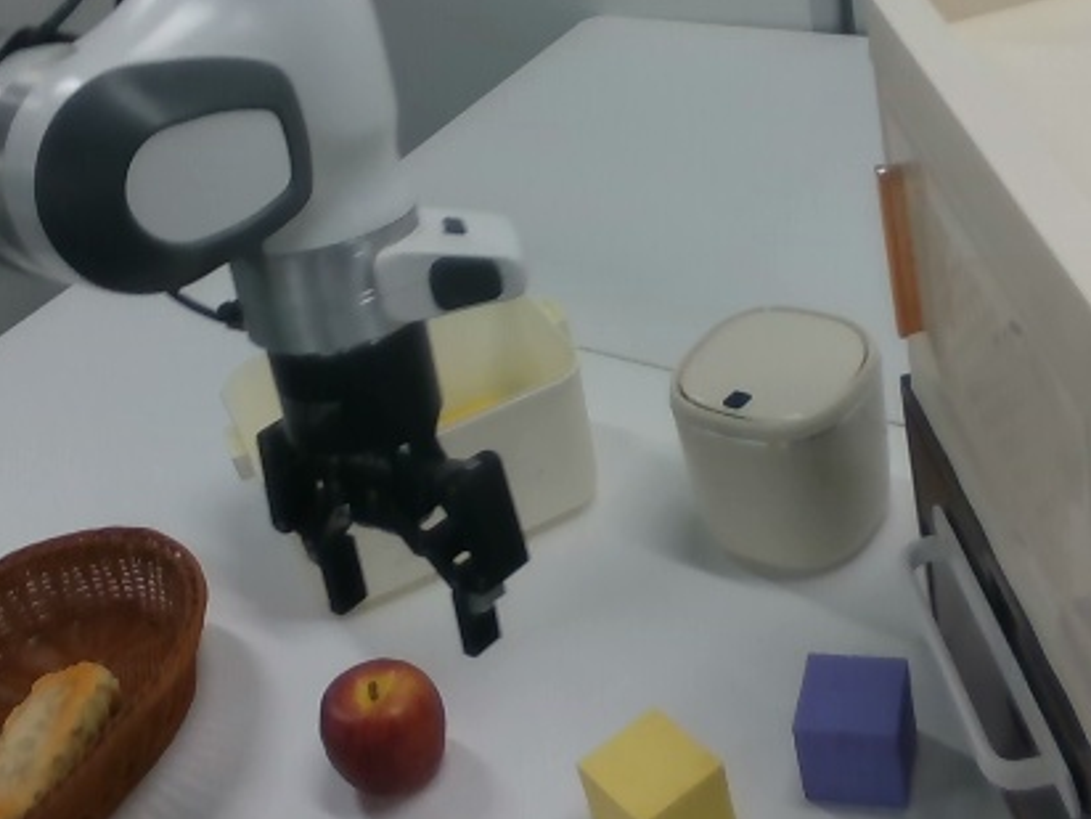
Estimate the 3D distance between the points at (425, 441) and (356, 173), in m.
0.132
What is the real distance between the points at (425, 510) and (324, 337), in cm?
10.5
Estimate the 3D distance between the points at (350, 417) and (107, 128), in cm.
18.4
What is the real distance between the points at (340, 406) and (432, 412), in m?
0.047
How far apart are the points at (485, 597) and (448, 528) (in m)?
0.038
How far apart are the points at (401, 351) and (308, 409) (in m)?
0.049
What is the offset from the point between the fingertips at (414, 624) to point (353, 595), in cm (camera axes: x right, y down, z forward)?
-3.3, -1.0, 2.6
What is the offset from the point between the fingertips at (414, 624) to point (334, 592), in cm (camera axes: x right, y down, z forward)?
-4.2, -1.3, 1.6
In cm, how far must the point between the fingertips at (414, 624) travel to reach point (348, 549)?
5.3
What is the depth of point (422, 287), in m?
0.701
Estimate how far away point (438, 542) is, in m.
0.745
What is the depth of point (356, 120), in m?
0.672
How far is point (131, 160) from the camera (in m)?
0.595
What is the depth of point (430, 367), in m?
0.740
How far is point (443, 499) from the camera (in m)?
0.766
